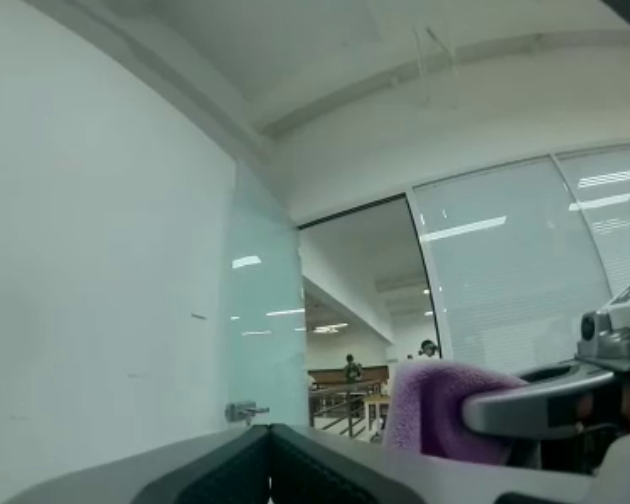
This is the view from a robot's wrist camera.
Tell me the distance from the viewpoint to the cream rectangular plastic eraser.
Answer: No cream rectangular plastic eraser in view, so I can't say.
